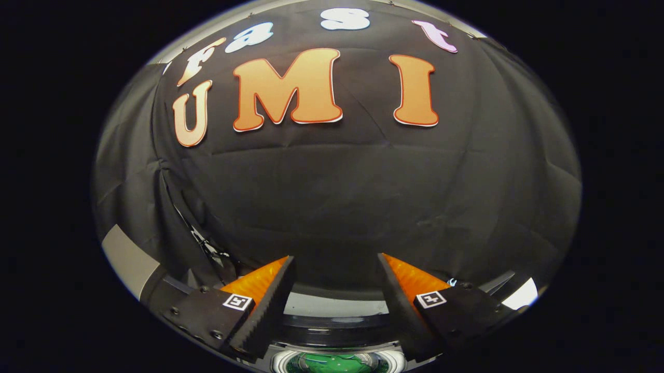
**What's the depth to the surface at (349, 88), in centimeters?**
The camera is 42.4 centimeters from the surface at (349, 88).

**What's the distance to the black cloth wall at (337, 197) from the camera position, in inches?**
Depth: 22.2 inches.

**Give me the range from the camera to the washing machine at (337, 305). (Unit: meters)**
Its depth is about 0.678 meters.

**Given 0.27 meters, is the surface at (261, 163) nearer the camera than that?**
No.

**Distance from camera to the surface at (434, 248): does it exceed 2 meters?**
No.

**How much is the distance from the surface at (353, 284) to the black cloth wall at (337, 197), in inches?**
23.6 inches

